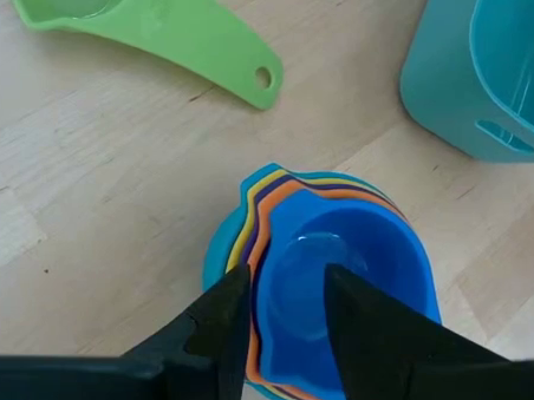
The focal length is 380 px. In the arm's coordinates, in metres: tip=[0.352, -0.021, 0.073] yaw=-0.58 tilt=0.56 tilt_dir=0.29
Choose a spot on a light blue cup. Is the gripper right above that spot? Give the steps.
Light blue cup: at (508, 50)
Going straight down, the gripper lands at: (209, 262)
Offset right in the picture ≈ 0.192 m
Offset up in the picture ≈ 0.133 m
Picture right, in the arm's axes = (cos(yaw), sin(yaw)) = (cos(-0.58), sin(-0.58)) = (0.836, -0.548)
Picture up, in the arm's axes = (-sin(yaw), cos(yaw)) = (0.548, 0.836)
Move = offset right × picture right + offset up × picture up = 0.192 × (0.836, -0.548) + 0.133 × (0.548, 0.836) = (0.233, 0.006) m
Goal = tip + move = (0.352, -0.021) + (0.233, 0.006) = (0.585, -0.015) m
Length of the move = √(0.233² + 0.006²) = 0.233 m
Lined up (within 0.02 m)? 0.233 ≥ 0.02, so no
